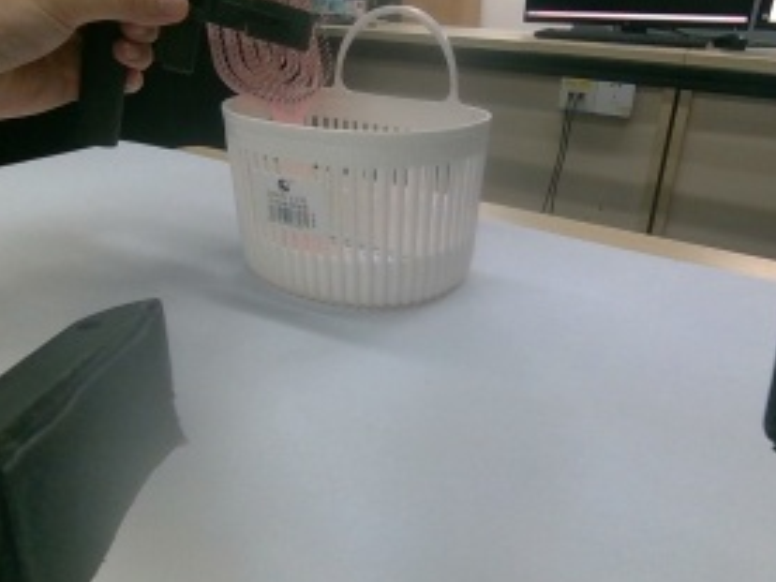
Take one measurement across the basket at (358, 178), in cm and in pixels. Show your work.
Physical span: about 14.1 cm
Opposite edges: (234, 178), (485, 143)
Apparent span = sqrt((485 - 234)^2 + (178 - 143)^2) = 253 px
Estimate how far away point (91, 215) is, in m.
0.47
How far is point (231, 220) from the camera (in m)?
0.47
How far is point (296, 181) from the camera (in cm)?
31.5
